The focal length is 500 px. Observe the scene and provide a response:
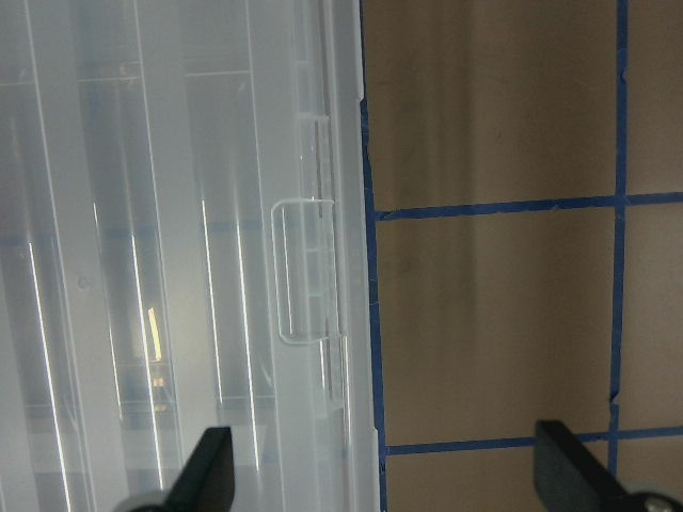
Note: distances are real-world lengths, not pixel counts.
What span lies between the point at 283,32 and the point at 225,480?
13.11 inches

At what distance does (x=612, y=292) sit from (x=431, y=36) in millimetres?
297

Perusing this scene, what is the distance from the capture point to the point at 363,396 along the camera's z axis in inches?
12.77

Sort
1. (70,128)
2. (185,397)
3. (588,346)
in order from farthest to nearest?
(588,346), (185,397), (70,128)

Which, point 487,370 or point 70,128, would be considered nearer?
point 70,128

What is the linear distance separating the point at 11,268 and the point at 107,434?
0.538ft

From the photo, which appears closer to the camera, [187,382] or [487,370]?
[187,382]

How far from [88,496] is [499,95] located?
0.52 metres

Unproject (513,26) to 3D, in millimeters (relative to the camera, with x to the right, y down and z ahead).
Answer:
(152, -205, 442)

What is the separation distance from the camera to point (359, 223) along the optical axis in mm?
312

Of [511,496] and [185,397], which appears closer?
[185,397]

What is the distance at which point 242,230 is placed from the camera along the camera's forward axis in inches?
16.16

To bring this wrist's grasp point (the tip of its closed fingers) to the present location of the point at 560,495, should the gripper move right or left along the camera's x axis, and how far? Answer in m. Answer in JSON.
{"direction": "right", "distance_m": 0.044}

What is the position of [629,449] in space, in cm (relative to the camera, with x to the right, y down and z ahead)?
(29.4, 20.0, 50.9)

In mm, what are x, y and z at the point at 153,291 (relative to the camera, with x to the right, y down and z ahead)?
(-160, 30, 417)

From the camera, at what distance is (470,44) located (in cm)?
44.4

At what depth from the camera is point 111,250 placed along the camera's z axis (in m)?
0.41

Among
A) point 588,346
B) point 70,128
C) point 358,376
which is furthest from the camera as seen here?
point 588,346

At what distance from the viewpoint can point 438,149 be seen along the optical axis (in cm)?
45.8

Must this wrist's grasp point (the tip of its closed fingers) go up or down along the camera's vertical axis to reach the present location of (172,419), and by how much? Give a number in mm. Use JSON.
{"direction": "down", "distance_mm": 86}

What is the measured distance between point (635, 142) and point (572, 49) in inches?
4.10

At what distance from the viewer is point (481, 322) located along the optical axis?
1.595ft

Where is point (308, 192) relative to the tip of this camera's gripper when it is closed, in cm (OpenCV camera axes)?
(-3.9, -10.8, 23.5)

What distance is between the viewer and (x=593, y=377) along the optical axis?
0.50 m

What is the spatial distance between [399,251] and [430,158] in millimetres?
91

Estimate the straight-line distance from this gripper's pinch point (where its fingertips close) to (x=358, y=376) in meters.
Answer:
0.16

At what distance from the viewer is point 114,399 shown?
43.0 cm
